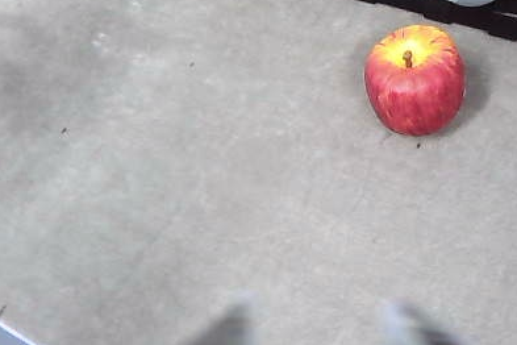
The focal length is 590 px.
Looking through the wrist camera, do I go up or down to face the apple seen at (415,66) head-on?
Up

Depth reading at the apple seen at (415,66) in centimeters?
Approx. 39.7 centimeters

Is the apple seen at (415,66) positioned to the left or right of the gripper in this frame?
Right

